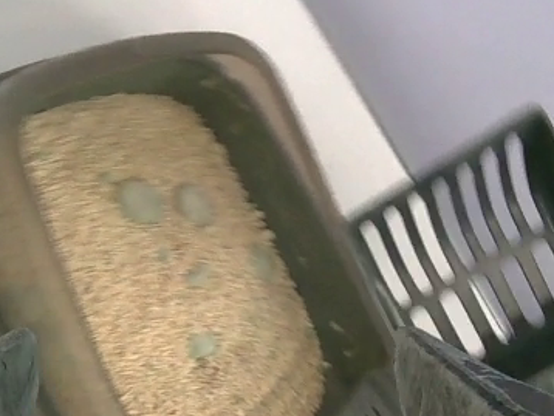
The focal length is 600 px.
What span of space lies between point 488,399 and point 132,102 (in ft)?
1.25

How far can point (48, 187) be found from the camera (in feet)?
1.19

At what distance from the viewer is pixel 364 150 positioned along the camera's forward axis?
2.164 feet

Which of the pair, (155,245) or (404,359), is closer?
(404,359)

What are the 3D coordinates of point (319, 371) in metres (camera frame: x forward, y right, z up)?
(0.478, 0.034, -0.132)

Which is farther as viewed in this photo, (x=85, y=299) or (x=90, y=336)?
(x=85, y=299)

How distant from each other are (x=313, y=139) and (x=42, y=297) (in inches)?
15.10

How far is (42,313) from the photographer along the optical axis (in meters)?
0.27

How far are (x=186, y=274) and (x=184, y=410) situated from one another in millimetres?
92

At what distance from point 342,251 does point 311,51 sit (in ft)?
0.94

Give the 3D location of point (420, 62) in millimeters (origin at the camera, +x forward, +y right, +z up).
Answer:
(740, 165, 168)

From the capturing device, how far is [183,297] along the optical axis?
1.308 feet

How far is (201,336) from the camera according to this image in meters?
0.40

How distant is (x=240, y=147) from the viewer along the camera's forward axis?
47.8cm

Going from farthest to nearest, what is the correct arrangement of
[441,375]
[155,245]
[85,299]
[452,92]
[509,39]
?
[452,92], [509,39], [155,245], [85,299], [441,375]

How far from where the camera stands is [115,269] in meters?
0.37

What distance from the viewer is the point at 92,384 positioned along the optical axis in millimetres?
271
